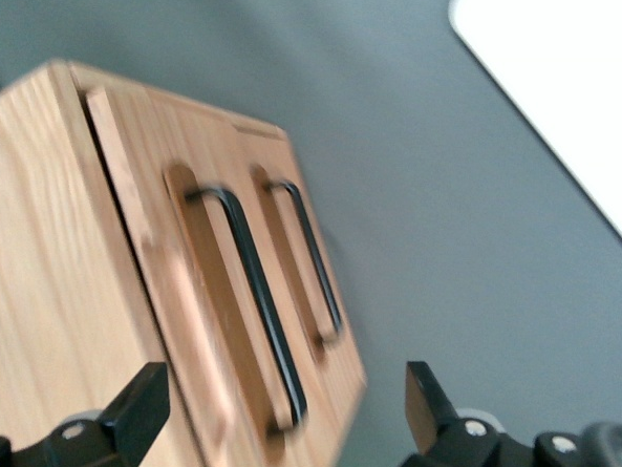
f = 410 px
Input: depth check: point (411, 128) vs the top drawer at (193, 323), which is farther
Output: point (411, 128)
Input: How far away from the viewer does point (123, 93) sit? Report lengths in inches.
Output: roughly 9.5 in
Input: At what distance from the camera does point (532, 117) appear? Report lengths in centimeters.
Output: roughly 42.9 cm
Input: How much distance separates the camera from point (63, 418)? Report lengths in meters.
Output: roughly 0.244 m
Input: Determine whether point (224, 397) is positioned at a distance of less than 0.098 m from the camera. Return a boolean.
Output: false
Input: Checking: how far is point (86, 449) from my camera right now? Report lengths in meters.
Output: roughly 0.089 m
